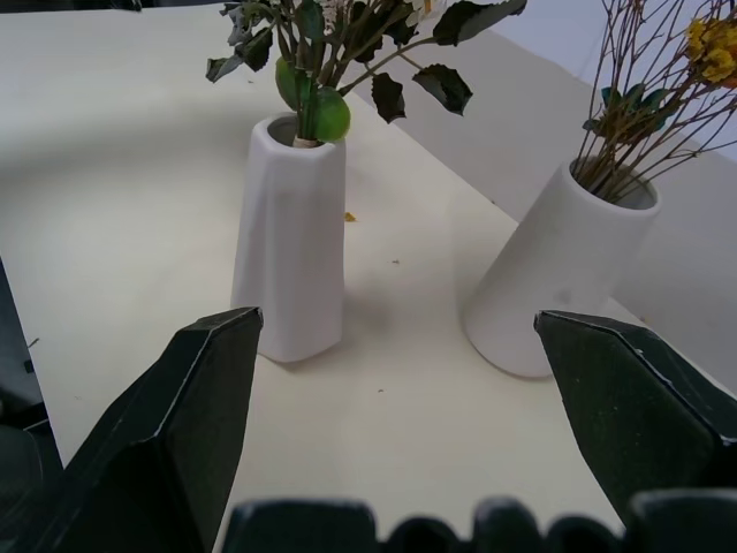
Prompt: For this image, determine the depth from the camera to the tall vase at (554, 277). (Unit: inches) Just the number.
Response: 10.4

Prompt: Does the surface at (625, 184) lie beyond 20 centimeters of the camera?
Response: Yes.

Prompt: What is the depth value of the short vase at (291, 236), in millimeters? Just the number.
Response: 235

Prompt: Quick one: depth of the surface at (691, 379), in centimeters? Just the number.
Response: 6.6

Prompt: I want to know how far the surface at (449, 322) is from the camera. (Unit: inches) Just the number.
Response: 14.0

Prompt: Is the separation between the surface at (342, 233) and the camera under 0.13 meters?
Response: No.

